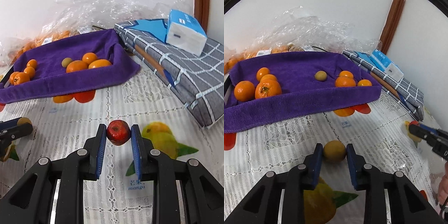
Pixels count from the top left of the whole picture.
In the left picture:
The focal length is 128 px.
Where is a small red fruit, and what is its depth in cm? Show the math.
Position in the image: (118, 134)
Edges: (109, 140), (127, 124)
Size in pixels = √((127 − 109)² + (140 − 124)²) = 24 px
Real size ≈ 2.2 cm
Distance = focal length × real size ÷ size in pixels = 128 × 2.2 ÷ 24 = 11.7 cm
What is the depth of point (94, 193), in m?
0.105
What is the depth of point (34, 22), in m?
0.410
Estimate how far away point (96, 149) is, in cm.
8.0
